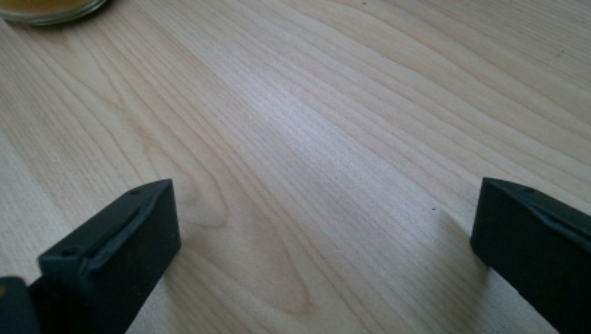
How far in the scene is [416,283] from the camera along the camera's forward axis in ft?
0.308

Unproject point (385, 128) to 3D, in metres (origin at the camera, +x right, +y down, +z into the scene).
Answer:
(0.036, -0.015, 0.120)

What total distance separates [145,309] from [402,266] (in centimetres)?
8.0

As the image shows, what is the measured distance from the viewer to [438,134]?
11.9 centimetres

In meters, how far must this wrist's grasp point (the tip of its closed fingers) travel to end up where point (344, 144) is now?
0.019

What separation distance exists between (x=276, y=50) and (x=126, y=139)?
0.245 feet

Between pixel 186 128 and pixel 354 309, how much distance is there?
0.089 metres

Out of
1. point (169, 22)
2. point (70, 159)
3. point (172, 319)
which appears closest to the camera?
point (172, 319)

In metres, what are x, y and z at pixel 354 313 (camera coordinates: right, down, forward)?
(0.018, 0.044, 0.090)

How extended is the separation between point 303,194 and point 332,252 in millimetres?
22

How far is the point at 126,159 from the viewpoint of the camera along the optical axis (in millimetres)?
113

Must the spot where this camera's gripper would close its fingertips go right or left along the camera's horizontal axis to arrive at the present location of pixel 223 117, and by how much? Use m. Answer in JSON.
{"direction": "left", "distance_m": 0.037}

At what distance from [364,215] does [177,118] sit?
0.081m

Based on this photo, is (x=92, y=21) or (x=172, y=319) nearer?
(x=172, y=319)

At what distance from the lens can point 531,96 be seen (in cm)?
12.8

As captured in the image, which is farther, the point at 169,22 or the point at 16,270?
the point at 169,22

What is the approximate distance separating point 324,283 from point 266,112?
0.068m

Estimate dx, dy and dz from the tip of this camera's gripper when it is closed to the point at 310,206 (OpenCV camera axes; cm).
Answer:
(-0.4, 0.7, -0.7)

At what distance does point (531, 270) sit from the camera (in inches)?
2.60

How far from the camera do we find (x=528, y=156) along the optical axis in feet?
0.377

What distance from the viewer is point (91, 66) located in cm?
13.4

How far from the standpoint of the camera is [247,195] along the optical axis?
0.107m

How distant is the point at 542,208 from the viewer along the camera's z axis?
6.5 cm

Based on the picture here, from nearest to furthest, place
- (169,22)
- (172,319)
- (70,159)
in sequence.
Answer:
(172,319)
(70,159)
(169,22)

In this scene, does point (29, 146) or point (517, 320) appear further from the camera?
point (29, 146)

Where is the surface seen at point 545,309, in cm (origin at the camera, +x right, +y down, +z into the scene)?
(5.3, 3.0, 6.4)

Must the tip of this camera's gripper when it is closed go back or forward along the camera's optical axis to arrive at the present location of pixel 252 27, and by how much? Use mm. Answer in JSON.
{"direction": "forward", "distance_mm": 34}
